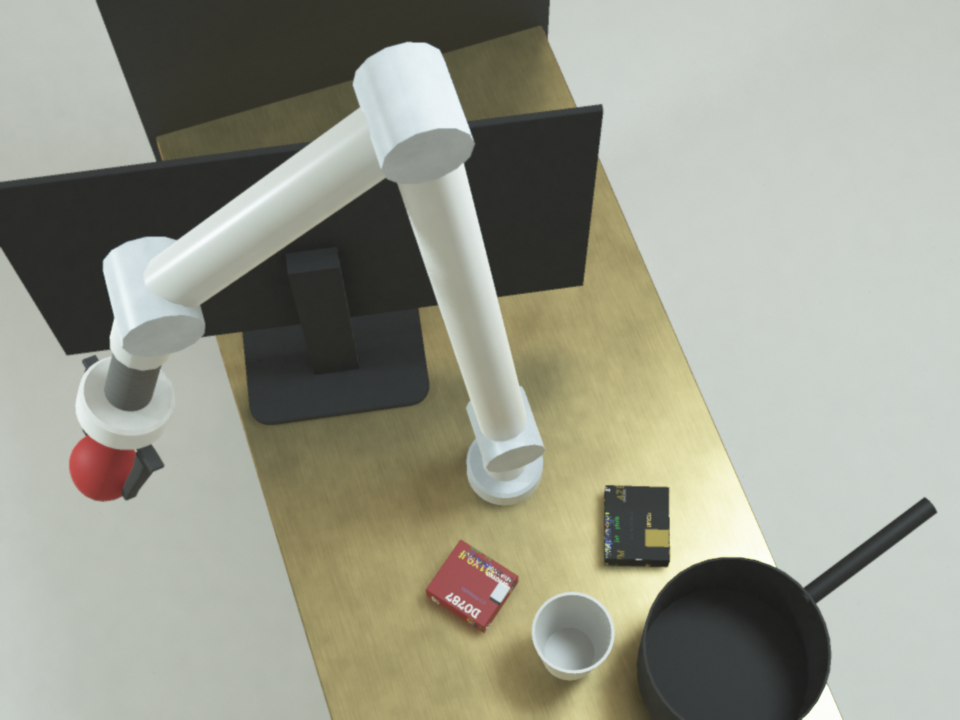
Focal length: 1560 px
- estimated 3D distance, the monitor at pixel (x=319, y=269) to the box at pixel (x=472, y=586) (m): 0.41
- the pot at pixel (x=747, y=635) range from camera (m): 1.78
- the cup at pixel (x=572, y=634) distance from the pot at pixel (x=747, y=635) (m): 0.20
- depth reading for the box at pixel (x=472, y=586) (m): 1.78
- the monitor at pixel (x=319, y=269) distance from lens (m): 1.66
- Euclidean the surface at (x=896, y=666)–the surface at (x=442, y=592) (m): 1.12
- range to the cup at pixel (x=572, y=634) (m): 1.78
